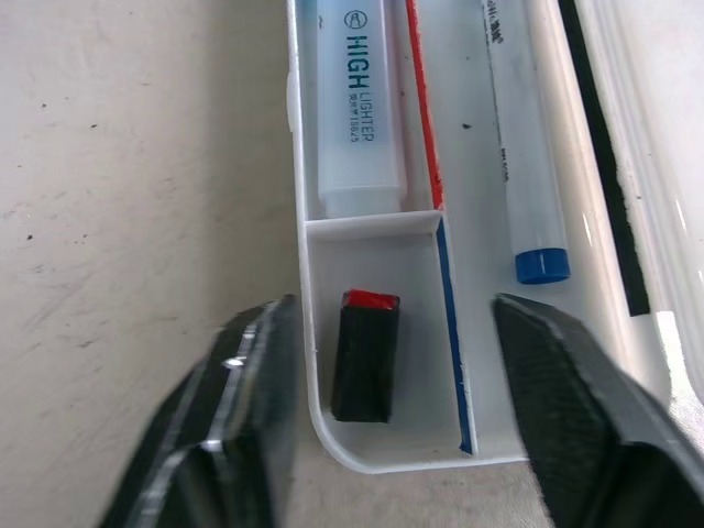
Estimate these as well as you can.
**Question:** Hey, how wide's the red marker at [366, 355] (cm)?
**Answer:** Roughly 1.4cm.

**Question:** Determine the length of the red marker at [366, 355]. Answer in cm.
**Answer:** It's about 3.2cm long.

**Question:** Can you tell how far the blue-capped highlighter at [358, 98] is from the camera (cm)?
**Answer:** Estimated at 12.4cm.

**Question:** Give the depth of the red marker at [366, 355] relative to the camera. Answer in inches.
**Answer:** 4.2in or so.

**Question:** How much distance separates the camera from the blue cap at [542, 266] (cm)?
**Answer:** I'd say 11.2cm.

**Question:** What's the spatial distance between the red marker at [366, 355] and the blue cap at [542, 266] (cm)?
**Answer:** Around 5.1cm, point to point.

